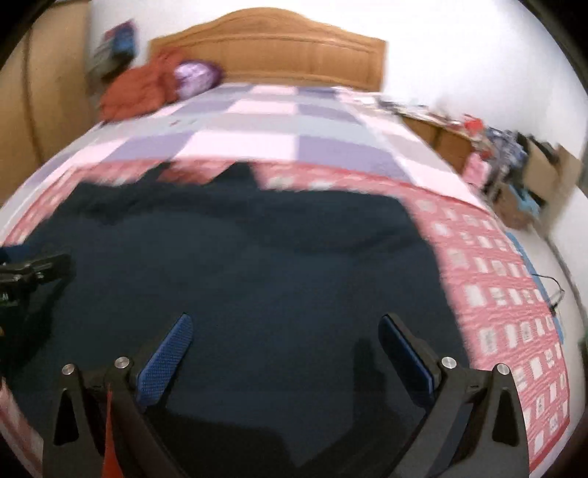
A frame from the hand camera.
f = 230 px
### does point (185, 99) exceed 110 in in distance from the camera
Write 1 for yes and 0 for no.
0

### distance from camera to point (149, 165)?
I'd estimate 18.4 in.

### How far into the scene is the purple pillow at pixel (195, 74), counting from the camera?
That's 41.8 in.

